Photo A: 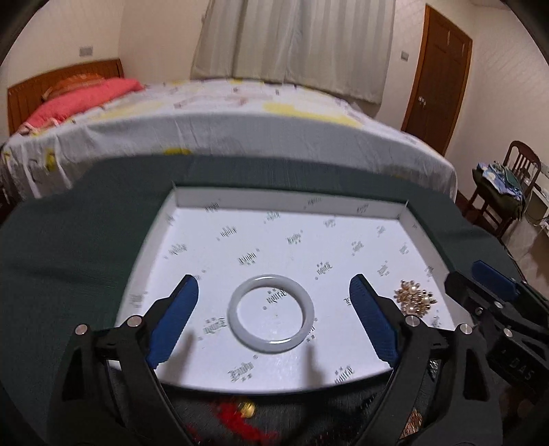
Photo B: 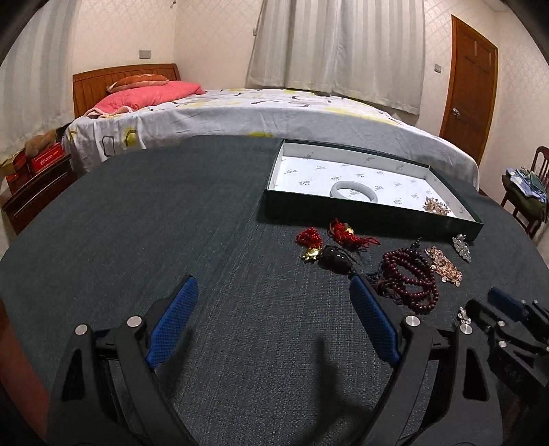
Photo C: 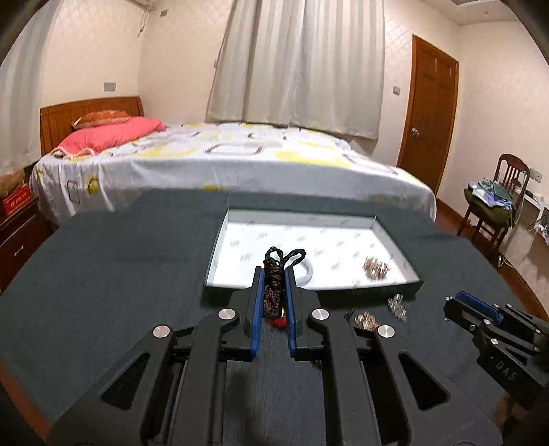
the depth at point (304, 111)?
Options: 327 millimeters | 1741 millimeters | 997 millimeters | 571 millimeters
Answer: 1741 millimeters
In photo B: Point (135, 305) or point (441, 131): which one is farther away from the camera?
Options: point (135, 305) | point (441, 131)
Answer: point (441, 131)
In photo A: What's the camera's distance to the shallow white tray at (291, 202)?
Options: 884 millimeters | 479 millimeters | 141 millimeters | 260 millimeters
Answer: 260 millimeters
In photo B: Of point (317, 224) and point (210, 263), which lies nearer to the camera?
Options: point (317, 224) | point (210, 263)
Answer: point (210, 263)
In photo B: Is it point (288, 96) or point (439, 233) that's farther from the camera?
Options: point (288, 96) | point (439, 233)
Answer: point (288, 96)
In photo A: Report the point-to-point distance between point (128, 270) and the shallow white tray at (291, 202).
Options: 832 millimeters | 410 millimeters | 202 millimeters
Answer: 202 millimeters
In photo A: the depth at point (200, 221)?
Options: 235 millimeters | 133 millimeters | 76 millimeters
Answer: 235 millimeters
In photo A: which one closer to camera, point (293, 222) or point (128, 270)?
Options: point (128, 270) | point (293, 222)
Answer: point (128, 270)
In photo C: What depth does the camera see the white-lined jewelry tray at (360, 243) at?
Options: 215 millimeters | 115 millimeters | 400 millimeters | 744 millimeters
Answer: 400 millimeters
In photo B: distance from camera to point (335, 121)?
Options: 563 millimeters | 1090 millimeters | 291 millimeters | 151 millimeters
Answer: 563 millimeters
